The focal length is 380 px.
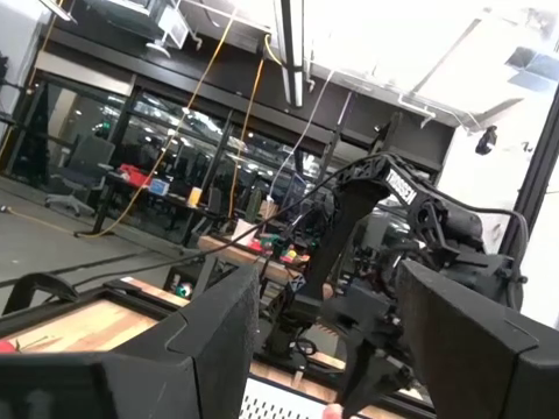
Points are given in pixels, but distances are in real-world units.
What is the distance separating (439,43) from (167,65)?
3236 mm

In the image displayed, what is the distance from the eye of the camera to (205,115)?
475.9 cm

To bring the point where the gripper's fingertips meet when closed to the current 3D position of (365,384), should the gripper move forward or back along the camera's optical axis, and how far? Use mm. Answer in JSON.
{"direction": "forward", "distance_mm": 294}

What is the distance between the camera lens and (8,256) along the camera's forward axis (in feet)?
9.89

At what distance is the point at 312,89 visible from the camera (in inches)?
182.63

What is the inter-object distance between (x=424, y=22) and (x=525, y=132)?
137.7 cm

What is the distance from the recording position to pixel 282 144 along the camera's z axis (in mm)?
4665

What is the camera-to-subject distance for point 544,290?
9.602 ft

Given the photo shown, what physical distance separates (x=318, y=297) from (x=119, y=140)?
468.1 centimetres

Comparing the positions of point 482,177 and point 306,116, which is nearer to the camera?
point 482,177

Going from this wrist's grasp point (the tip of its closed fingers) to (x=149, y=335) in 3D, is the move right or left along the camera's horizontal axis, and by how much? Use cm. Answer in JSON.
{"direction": "left", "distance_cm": 3.6}

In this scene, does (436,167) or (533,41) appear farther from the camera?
(436,167)

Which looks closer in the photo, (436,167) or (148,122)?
(436,167)

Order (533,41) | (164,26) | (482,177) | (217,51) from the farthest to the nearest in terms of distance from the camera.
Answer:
(217,51) > (164,26) > (482,177) > (533,41)

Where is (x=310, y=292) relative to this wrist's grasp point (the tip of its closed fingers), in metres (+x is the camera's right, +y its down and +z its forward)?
(0.045, 0.138, 0.605)

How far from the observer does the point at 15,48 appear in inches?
173.50

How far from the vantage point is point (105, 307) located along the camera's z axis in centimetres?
71.7

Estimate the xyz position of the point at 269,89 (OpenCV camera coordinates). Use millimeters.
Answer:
(-119, -1496, 4699)

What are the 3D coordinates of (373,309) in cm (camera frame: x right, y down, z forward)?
(10.1, 10.7, 40.2)

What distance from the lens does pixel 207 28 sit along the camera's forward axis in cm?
466.7

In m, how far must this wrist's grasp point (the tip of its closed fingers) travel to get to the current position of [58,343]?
0.57

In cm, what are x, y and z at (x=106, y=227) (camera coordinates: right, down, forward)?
(-208.9, 21.8, 461.3)

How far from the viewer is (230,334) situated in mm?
73

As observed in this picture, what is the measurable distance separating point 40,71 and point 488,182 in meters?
5.43

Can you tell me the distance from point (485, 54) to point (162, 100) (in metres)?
3.62

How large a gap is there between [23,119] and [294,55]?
3.56 meters

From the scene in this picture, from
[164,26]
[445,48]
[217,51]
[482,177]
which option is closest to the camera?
[445,48]
